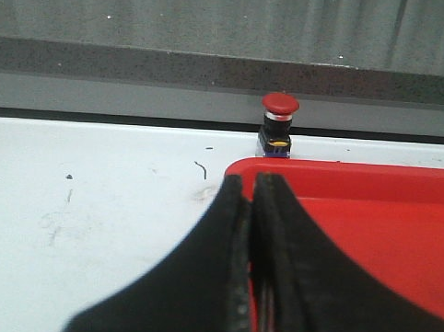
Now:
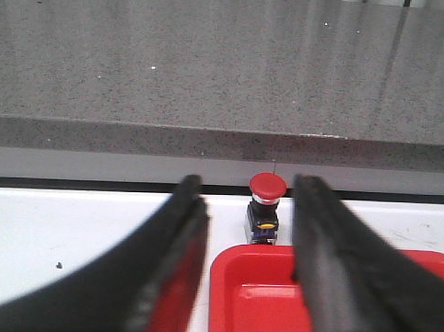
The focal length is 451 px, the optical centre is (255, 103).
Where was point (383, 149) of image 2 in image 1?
[394, 81]
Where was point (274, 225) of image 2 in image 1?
[287, 144]
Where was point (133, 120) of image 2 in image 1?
[143, 45]
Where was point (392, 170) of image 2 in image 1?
[403, 105]
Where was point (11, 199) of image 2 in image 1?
[19, 125]
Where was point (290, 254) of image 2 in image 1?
[307, 166]
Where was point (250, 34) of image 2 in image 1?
out of view
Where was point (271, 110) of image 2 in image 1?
[280, 47]
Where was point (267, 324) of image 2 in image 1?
hidden
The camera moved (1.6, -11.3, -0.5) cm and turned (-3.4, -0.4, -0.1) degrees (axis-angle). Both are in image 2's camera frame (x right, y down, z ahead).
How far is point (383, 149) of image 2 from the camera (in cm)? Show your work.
In image 1: (394, 81)
Lens distortion: small
With the camera's turn undone = (394, 81) rotated by (3.4, 0.4, 0.1) degrees = (398, 54)
Shift in y = 54 - 149 = -95 px
Pixels from centre = 54 - 103 = -49 px
Depth = (focal length × move down - pixels from centre × move ahead) / shift = (451 × (-11.3) - (-49) × (-0.5)) / (-95) = (-5096.3 - 24.5) / (-95) = -5120.8 / (-95) = 53.9 cm
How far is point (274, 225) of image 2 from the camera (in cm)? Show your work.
In image 1: (287, 144)
Lens distortion: small
With the camera's turn undone = (287, 144) rotated by (3.4, 0.4, 0.1) degrees = (290, 117)
Shift in y = 117 - 225 = -108 px
Pixels from centre = 117 - 103 = 14 px
Depth = (focal length × move down - pixels from centre × move ahead) / shift = (451 × (-11.3) - 14 × (-0.5)) / (-108) = (-5096.3 - (-7)) / (-108) = -5089.3 / (-108) = 47.1 cm
